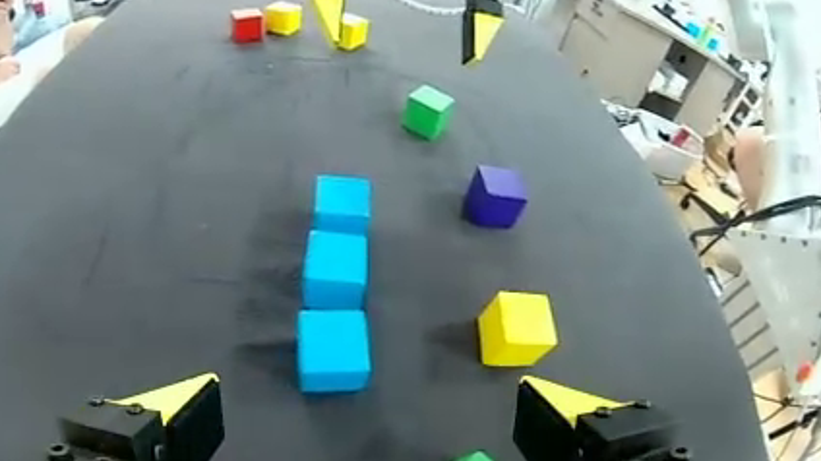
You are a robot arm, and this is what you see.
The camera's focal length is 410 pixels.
<question>In the camera view, does sliding the blue cube located at (x=334, y=339) toward the purple cube located at (x=496, y=200) mean moving it right or left?</question>
<answer>Right</answer>
<question>If the camera's view of one object were obstructed by the other after lining them up, which would be doing the obstructing, the purple cube located at (x=496, y=200) or the blue cube located at (x=334, y=339)?</question>
<answer>The blue cube</answer>
<question>Going straight to the blue cube located at (x=334, y=339) from the purple cube located at (x=496, y=200), does the wrist move toward the image's right or left side?</question>
<answer>Left</answer>
<question>If this photo were rotated 180 degrees, which would then sit nearer the bottom edge, the purple cube located at (x=496, y=200) or the blue cube located at (x=334, y=339)?</question>
<answer>The purple cube</answer>
